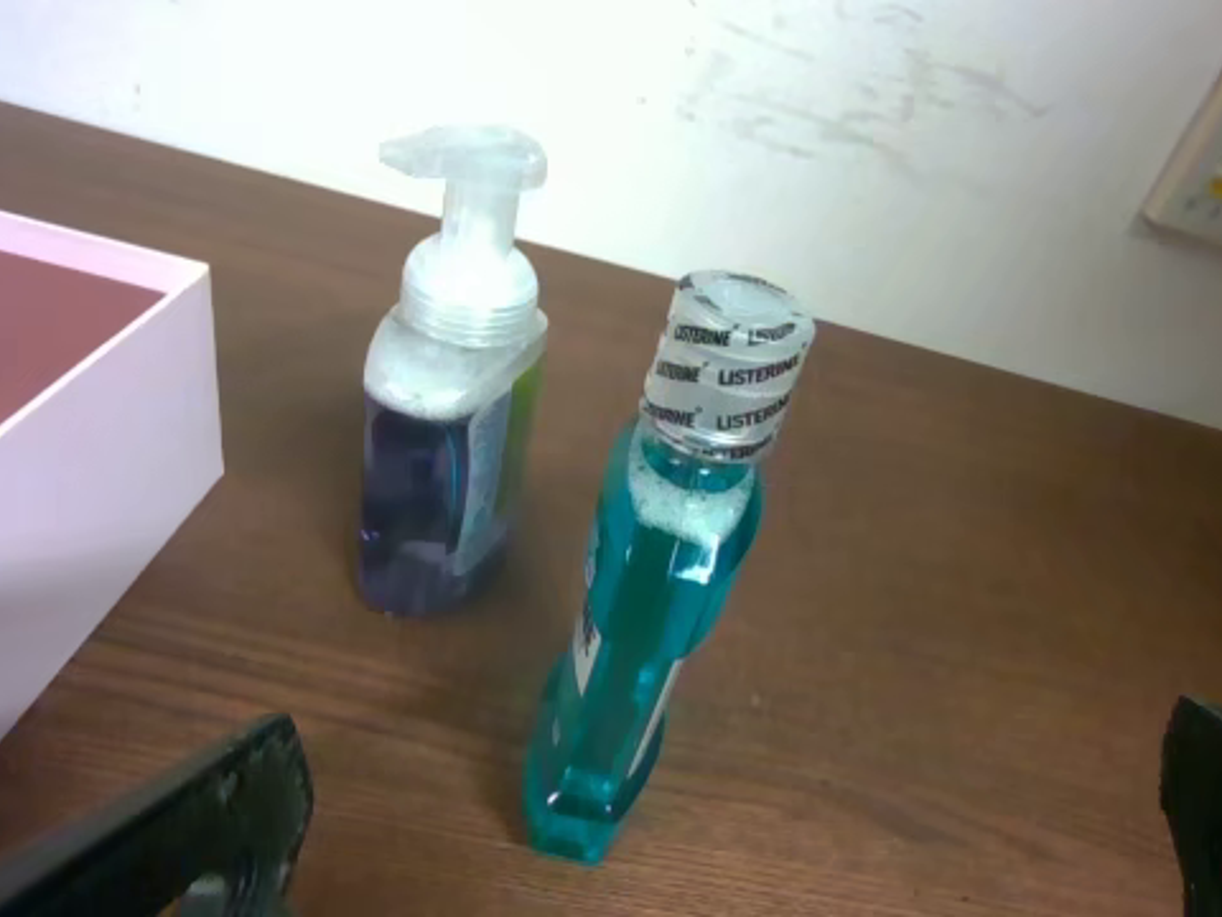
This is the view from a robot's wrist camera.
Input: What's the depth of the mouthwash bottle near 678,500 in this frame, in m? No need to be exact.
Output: 0.18 meters
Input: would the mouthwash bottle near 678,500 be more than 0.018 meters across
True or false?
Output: true
